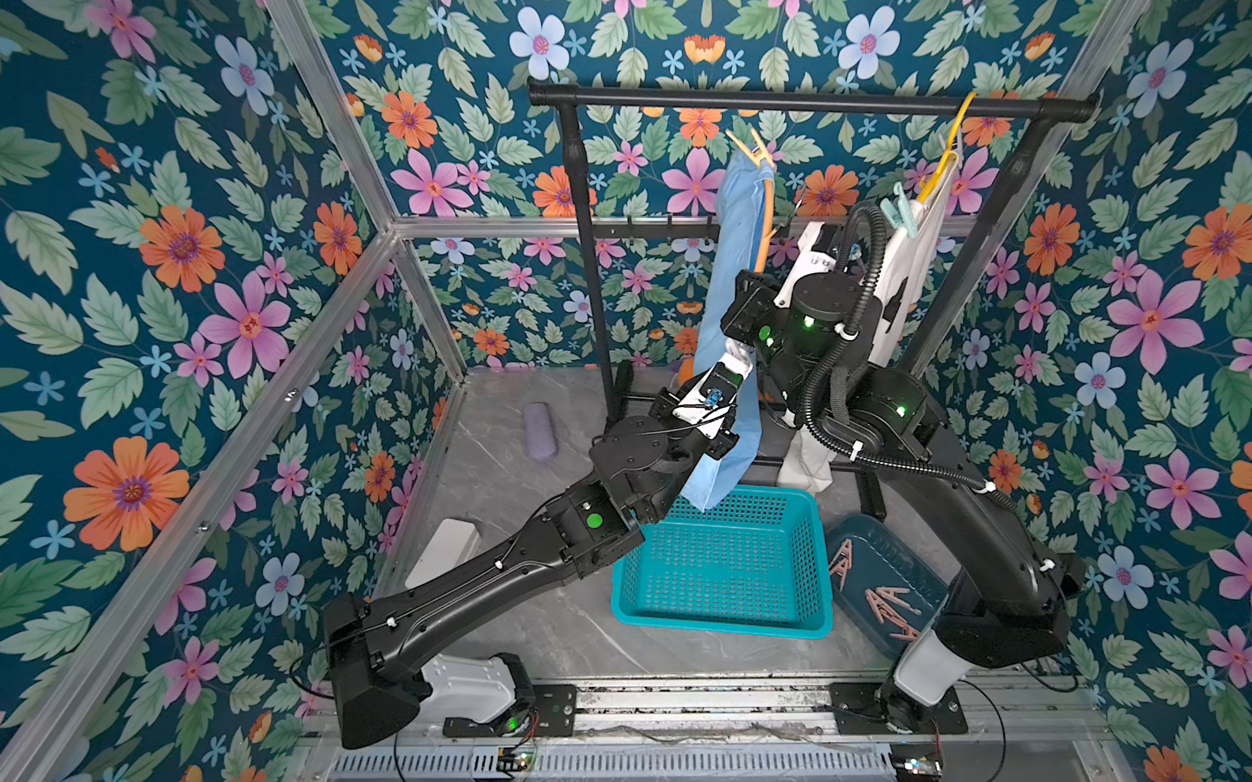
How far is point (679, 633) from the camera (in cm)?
82.1
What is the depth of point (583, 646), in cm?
81.8
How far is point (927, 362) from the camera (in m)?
1.212
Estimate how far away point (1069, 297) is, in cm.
79.6
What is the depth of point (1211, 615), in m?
0.603
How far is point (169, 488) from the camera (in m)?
0.549
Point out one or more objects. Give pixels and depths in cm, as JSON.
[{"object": "grey purple cylinder roller", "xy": [536, 415], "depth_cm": 110.6}, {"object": "aluminium base rail", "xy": [626, 731], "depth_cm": 73.2}, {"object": "dark teal clothespin tray", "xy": [877, 573], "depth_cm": 89.0}]
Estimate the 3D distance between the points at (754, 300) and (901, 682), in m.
0.545
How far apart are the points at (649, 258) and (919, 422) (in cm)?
74.7
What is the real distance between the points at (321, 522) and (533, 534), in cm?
55.3
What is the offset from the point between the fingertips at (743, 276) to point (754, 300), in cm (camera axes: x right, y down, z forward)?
-0.5, 5.1, -9.4
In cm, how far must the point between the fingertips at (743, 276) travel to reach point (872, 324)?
23.5
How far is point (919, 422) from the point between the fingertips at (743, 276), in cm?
26.9
